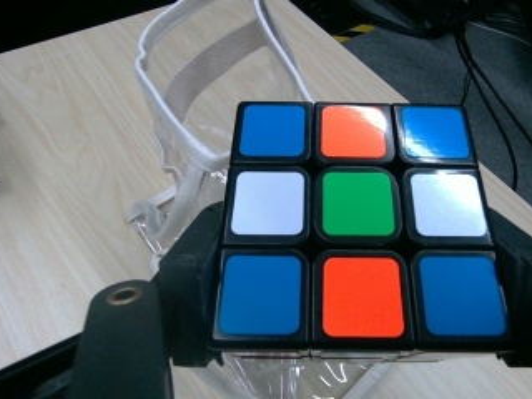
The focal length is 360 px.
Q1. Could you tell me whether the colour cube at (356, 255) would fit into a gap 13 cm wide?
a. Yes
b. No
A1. a

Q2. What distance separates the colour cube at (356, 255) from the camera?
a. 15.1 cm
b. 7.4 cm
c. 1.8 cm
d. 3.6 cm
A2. b

